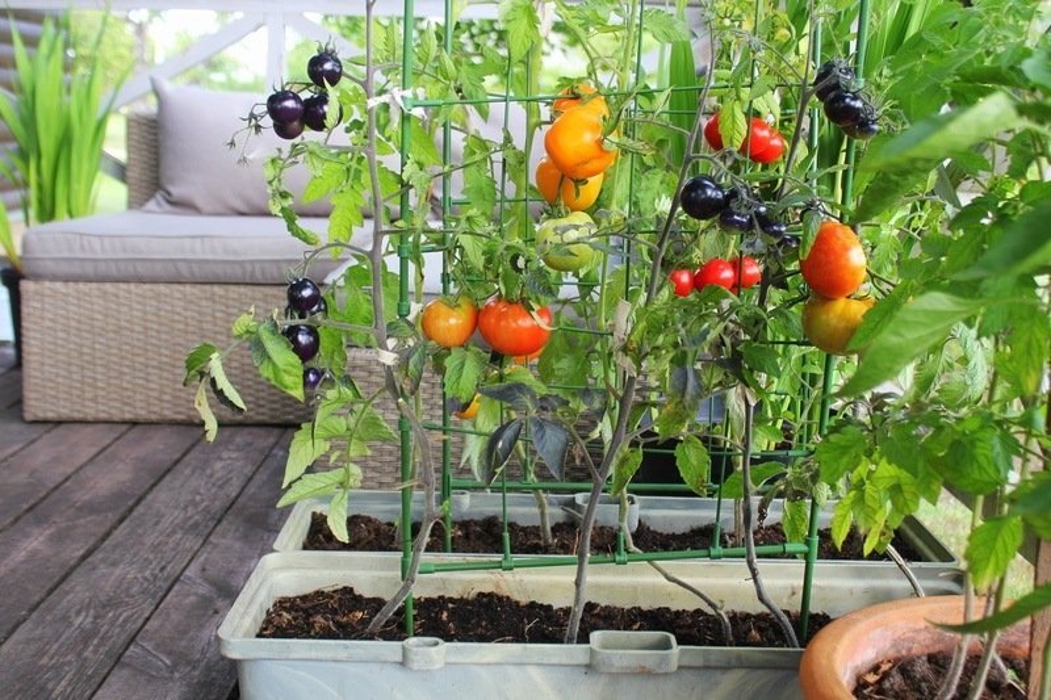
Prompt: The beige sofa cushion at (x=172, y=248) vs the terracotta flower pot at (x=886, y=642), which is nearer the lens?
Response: The terracotta flower pot.

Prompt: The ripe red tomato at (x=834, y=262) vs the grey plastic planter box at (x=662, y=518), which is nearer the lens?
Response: The ripe red tomato.

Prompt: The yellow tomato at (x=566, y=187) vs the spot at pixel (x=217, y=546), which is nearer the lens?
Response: The yellow tomato at (x=566, y=187).

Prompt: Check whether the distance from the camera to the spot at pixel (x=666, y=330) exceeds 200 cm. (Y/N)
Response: N.

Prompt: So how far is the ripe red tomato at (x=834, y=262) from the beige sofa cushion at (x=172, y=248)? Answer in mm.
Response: 1687 mm.

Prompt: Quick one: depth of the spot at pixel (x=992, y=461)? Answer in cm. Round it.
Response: 126 cm.

